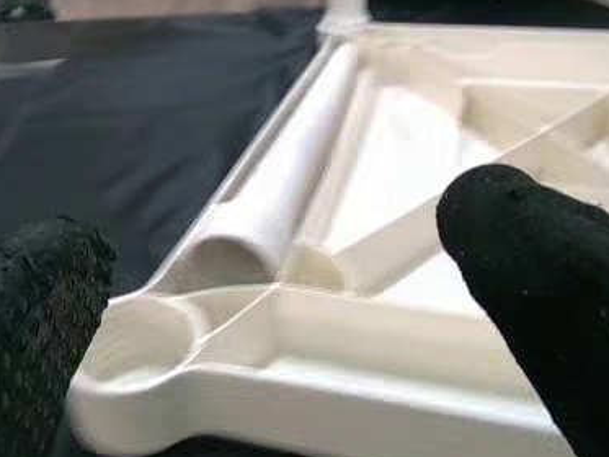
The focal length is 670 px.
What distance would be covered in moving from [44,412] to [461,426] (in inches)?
6.15

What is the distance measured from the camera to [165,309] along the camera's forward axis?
0.251 m

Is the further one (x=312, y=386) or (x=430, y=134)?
(x=430, y=134)

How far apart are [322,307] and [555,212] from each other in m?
0.172

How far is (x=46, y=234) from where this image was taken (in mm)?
85

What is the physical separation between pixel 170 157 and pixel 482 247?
38.2cm

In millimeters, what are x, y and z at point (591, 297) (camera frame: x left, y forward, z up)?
(-30, 73, -7)

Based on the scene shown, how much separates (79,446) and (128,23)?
26.27 inches

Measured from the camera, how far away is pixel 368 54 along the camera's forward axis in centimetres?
58.9

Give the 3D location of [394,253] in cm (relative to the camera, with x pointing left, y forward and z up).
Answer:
(-4.1, 30.8, -1.1)

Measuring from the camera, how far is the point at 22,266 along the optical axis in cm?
7.7

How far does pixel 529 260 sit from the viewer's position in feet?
0.277

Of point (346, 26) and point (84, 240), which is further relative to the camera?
point (346, 26)

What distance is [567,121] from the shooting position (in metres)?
0.415

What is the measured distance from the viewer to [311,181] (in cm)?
34.5

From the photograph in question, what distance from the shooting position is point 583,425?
3.12 inches

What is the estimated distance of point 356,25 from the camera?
0.615m

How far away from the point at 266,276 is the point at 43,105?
373 millimetres

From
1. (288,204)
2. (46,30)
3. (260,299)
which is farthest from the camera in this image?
(46,30)

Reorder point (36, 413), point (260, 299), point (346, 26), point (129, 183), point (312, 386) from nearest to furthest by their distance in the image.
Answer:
point (36, 413) → point (312, 386) → point (260, 299) → point (129, 183) → point (346, 26)

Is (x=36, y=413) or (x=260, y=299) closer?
(x=36, y=413)

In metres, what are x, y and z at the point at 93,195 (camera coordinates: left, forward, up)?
(0.132, 0.412, 0.021)

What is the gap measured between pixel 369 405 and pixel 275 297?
0.197ft
